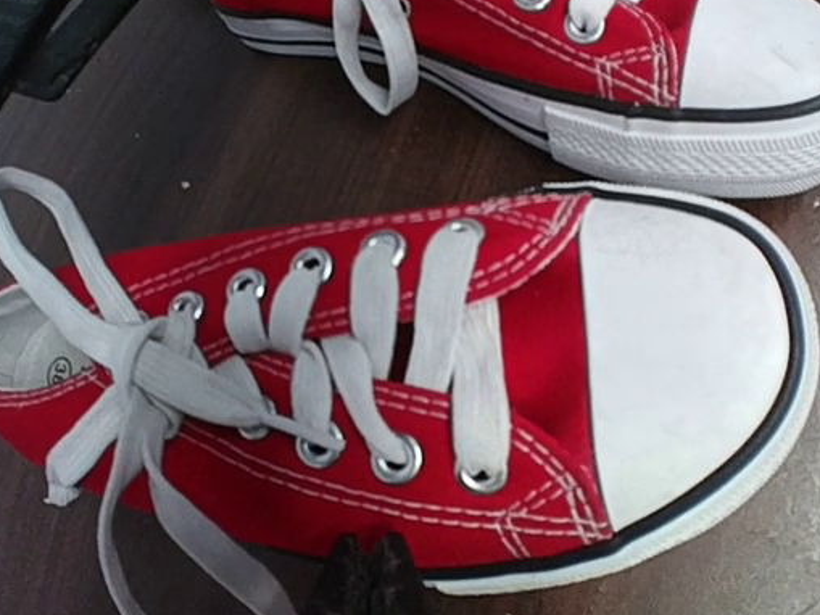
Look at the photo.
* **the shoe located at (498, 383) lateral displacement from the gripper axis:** right by 2.3cm
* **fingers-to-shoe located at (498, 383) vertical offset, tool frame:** up by 3.0cm
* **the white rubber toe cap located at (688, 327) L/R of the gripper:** right
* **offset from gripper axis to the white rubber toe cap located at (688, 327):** right by 5.6cm and up by 4.4cm
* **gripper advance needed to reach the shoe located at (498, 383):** 1.5cm
